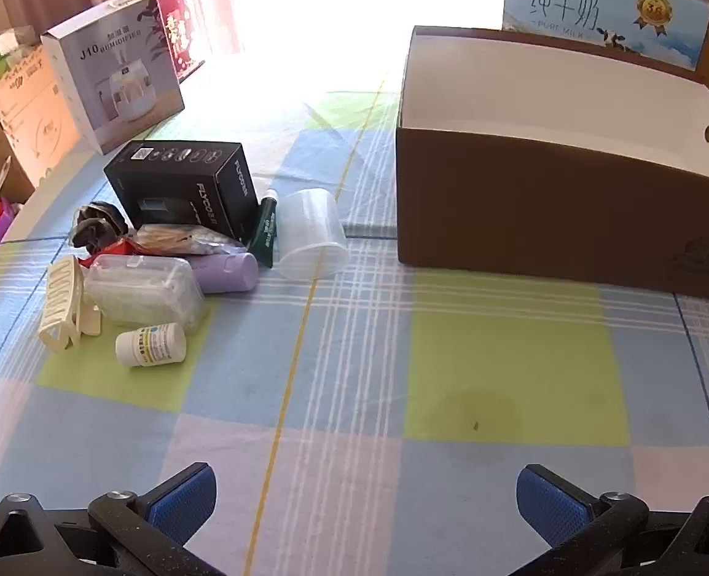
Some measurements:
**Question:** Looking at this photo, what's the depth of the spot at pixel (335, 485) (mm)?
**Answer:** 243

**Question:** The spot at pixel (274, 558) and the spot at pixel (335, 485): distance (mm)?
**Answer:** 55

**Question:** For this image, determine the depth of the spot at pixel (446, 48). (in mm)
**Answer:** 433

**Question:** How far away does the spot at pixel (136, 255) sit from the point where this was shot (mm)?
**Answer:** 324

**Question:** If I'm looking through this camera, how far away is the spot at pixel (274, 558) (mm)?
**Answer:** 216

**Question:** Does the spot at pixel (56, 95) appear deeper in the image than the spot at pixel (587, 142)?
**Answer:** Yes

